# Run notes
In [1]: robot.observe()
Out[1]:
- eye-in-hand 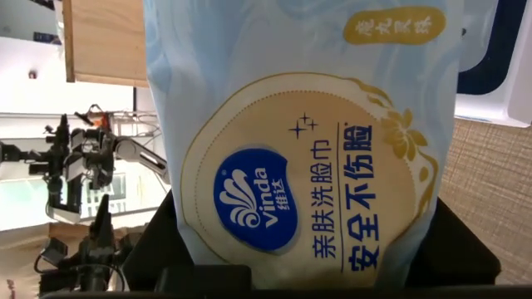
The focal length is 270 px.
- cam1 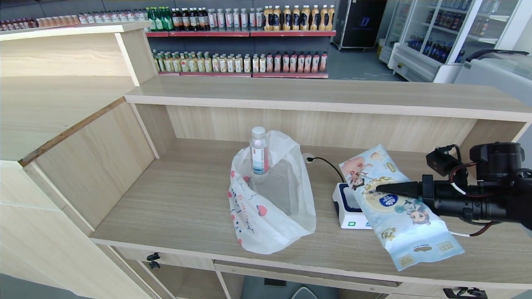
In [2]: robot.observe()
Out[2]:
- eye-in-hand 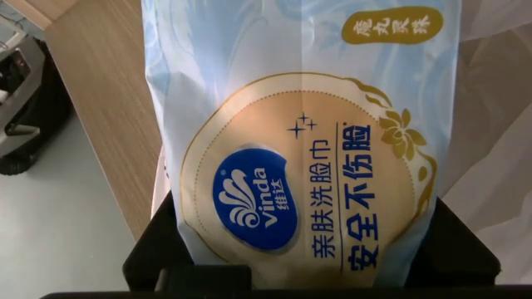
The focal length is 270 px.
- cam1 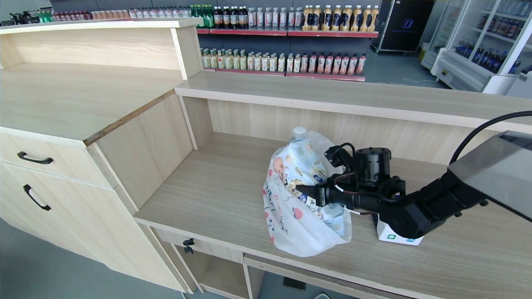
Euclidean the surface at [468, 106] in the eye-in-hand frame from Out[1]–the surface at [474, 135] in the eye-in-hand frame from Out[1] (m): 0.056
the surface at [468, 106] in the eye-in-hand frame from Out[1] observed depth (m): 0.159
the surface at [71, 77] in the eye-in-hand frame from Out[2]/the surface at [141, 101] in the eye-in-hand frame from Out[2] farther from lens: surface at [71, 77] in the eye-in-hand frame from Out[2]
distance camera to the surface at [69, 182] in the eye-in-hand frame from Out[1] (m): 1.295
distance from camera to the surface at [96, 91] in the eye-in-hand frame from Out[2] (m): 0.334
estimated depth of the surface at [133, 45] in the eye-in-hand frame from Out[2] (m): 0.348
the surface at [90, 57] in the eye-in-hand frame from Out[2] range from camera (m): 0.365
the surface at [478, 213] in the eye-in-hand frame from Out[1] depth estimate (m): 0.200
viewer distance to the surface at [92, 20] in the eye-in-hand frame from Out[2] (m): 0.396
